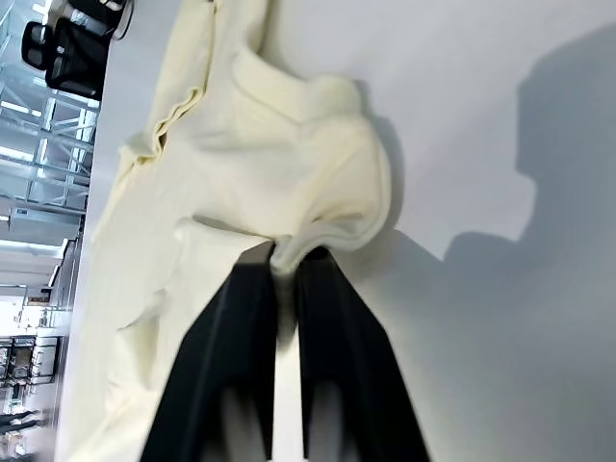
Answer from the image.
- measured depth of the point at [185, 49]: 28.9 centimetres
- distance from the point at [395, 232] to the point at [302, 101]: 8.3 centimetres
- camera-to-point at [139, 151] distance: 33.3 centimetres
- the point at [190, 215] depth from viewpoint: 21.8 centimetres
